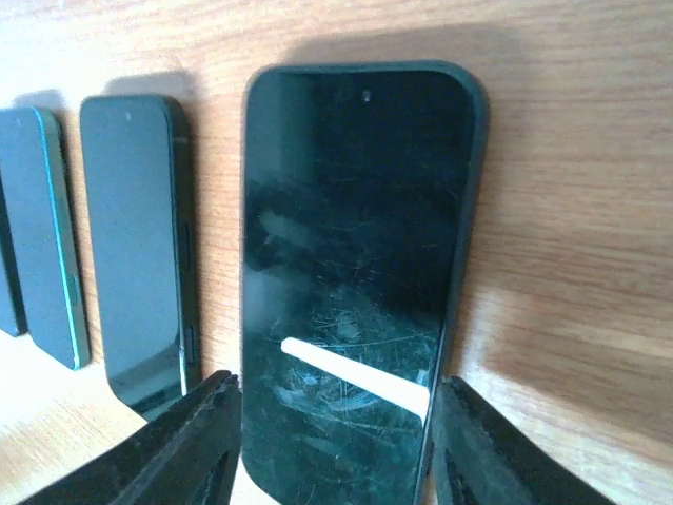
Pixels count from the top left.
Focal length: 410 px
**Question:** Could you tell me how far apart the surface at column 256, row 374 and the surface at column 501, row 326 really are, in cm?
**Answer:** 8.4 centimetres.

**Question:** What is the Euclidean distance between the surface at column 234, row 305 and the surface at column 264, row 385, in cm?
**Answer:** 3.3 centimetres.

**Question:** Work out how far the surface at column 256, row 374 is from the camera's viewpoint. In cm, please.
**Answer:** 14.2 centimetres.

**Question:** What's the distance from my viewpoint to the surface at column 234, row 305, in cm?
**Answer:** 15.5 centimetres.

**Question:** Would you say the surface at column 264, row 385 sits under 30 centimetres away from the camera? (Y/N)
**Answer:** Y.

**Question:** Need the closer of the surface at column 456, row 327 and the surface at column 141, row 323 to the camera.
**Answer:** The surface at column 456, row 327.

**Question:** Give the depth of the surface at column 501, row 326 relative to the camera. In cm, please.
**Answer:** 9.9 centimetres.

**Question:** I'm checking: the surface at column 361, row 413 further than 7 centimetres from the camera? (Y/N)
**Answer:** Y.

